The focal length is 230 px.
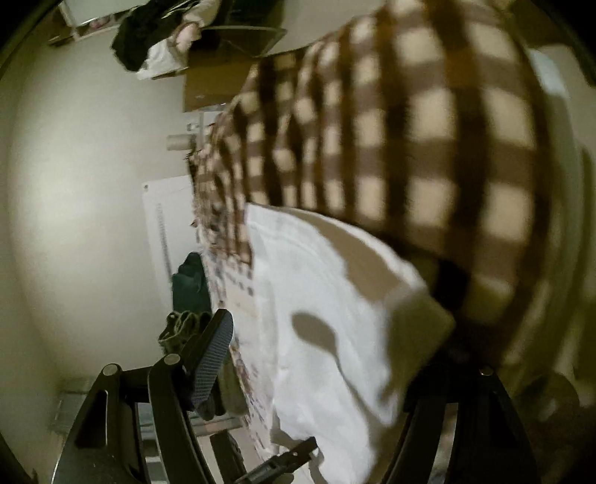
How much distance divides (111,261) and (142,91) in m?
1.538

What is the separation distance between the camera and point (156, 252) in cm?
173.4

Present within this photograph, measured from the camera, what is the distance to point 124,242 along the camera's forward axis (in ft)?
5.150

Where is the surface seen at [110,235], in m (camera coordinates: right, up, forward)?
(-1.630, 0.146, 1.482)

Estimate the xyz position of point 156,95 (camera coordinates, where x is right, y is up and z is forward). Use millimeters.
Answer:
(-1204, 1335, 1310)

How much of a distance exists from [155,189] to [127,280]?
2.880 ft

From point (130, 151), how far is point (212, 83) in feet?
2.865

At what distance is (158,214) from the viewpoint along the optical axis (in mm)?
1643

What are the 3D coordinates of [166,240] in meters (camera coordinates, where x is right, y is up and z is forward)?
(-1.136, 0.100, 1.743)

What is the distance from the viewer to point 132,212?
1538mm

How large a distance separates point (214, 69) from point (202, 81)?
5.65 inches

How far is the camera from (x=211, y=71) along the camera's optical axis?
121.7 centimetres

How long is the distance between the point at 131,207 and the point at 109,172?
15.18 inches

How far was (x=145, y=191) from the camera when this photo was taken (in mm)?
1527

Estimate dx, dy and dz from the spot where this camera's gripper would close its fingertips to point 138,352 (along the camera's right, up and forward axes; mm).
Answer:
(-1758, -1075, 1739)

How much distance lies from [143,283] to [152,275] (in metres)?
0.137

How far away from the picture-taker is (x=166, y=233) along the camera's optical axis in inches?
68.03

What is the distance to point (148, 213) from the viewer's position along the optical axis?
160.0 centimetres

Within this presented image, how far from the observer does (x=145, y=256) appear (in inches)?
66.89
